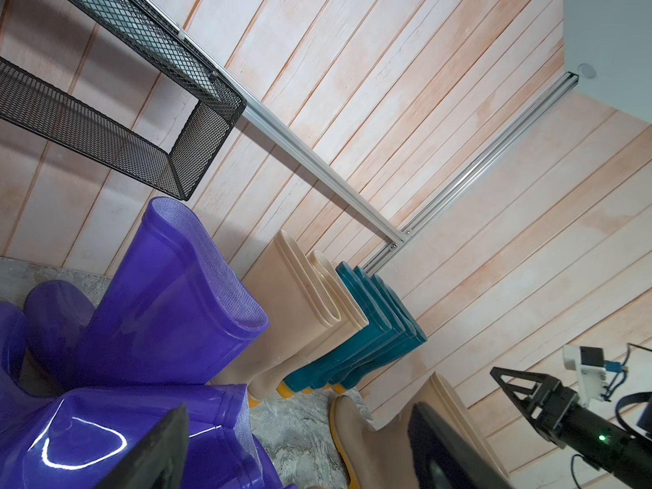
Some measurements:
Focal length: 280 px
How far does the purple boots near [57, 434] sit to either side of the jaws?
left by 185 millimeters

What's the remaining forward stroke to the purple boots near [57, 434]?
71 millimeters

